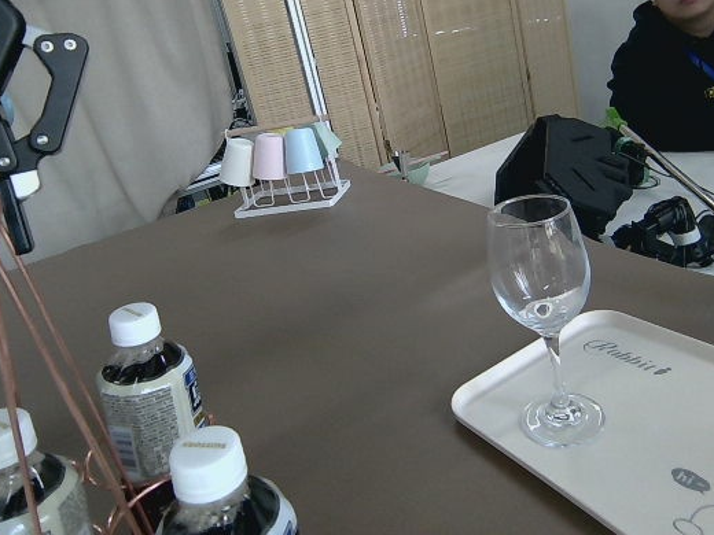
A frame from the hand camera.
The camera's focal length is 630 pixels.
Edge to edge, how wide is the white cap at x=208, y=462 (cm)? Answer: 3.3 cm
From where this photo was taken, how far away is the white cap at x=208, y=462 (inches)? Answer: 11.1 in
